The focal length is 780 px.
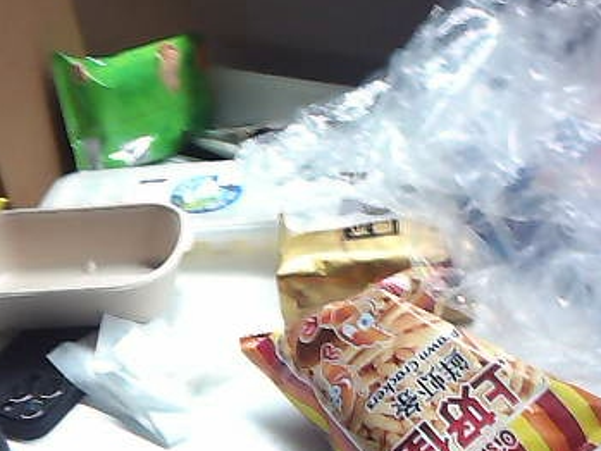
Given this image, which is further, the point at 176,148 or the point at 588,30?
the point at 176,148

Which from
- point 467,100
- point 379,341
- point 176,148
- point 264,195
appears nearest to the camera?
point 379,341

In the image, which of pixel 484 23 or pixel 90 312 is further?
pixel 90 312

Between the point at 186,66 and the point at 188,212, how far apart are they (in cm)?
22.2

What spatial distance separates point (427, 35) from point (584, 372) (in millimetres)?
229

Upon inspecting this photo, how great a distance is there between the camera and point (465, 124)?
459 millimetres

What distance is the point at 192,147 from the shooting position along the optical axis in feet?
2.623

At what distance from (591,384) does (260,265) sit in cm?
28.4

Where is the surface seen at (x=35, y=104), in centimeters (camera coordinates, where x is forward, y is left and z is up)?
(68.6, 23.0, 10.5)

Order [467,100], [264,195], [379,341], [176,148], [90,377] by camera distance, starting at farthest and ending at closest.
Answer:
[176,148]
[264,195]
[90,377]
[467,100]
[379,341]

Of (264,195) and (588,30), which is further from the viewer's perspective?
(264,195)

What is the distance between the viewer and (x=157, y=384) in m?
0.493

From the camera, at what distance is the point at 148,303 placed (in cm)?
55.3

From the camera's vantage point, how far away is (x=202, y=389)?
1.685ft

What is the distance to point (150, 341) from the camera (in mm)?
525

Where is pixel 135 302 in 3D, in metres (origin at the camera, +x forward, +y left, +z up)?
(0.545, 0.116, -0.054)

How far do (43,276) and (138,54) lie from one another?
9.62 inches

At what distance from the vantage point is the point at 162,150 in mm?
786

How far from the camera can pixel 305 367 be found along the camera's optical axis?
1.446 feet

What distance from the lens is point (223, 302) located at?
0.592 metres

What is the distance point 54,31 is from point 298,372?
0.425 meters

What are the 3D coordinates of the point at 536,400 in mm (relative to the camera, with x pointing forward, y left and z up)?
(405, -123, -91)

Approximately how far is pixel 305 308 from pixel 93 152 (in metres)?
0.308
